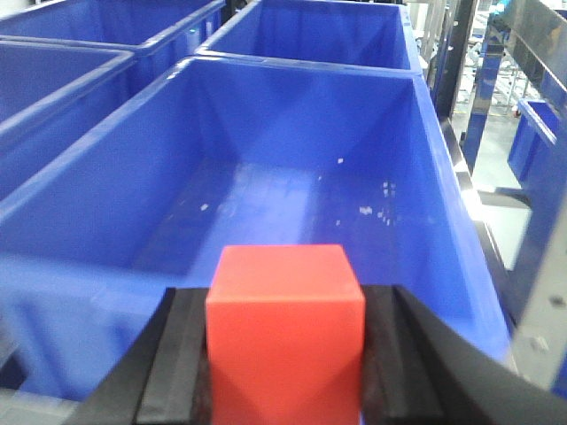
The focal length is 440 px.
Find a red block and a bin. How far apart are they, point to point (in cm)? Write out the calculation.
Red block: pixel (286, 327), depth ~ 9.2 cm
Bin: pixel (107, 256), depth ~ 45.6 cm
Gap in the image plane ~ 18.4 cm
Depth gap = 45.6 - 9.2 = 36.4 cm
Total distance = sqrt(gap in the image plane**2 + depth gap**2) = sqrt(18.4**2 + 36.4**2) = 40.8 cm
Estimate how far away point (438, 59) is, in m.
0.94
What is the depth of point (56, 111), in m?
0.48
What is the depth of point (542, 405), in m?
0.06
